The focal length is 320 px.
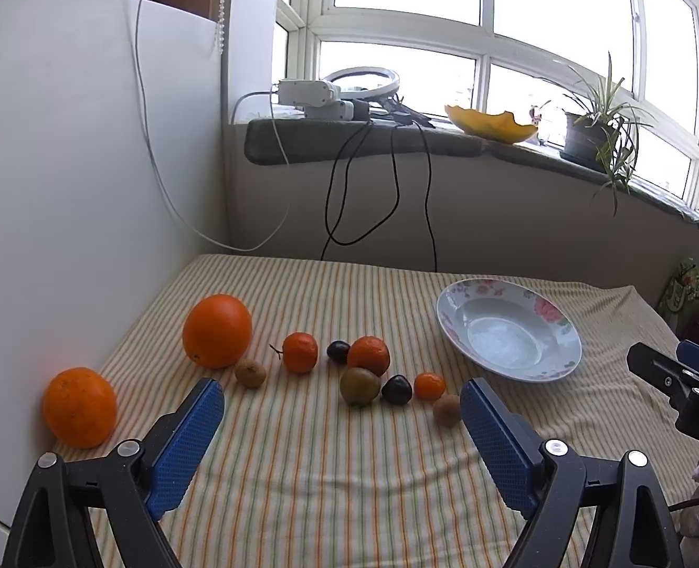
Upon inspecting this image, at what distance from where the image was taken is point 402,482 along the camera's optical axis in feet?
0.638

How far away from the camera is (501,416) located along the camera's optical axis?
0.080 metres

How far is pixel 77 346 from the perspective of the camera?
22.5 centimetres

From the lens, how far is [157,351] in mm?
289

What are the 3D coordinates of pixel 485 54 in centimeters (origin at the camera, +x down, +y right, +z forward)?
(-90.5, 54.1, 94.9)

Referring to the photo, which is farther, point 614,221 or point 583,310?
point 614,221

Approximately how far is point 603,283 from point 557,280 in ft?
0.523

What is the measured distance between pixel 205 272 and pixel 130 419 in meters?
0.248

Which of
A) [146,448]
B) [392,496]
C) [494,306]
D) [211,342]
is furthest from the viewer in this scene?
[494,306]

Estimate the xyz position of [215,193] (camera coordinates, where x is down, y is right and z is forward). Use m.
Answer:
(-0.162, -0.236, 0.522)

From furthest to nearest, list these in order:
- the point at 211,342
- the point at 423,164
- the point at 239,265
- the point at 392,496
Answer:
the point at 423,164 → the point at 239,265 → the point at 211,342 → the point at 392,496

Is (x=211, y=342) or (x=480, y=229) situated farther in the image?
(x=480, y=229)

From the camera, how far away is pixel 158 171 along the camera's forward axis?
340mm

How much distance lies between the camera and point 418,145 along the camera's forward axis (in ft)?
1.640

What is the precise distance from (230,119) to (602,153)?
0.674 metres

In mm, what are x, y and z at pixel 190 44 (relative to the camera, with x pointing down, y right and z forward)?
(-350, -227, 328)

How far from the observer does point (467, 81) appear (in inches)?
41.77

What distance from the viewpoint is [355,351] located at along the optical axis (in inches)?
10.92

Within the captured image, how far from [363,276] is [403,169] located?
0.218 metres

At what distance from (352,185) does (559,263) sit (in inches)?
18.56

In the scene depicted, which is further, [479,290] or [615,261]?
[615,261]

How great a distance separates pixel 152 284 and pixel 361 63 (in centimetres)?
115.5

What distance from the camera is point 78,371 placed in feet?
0.622
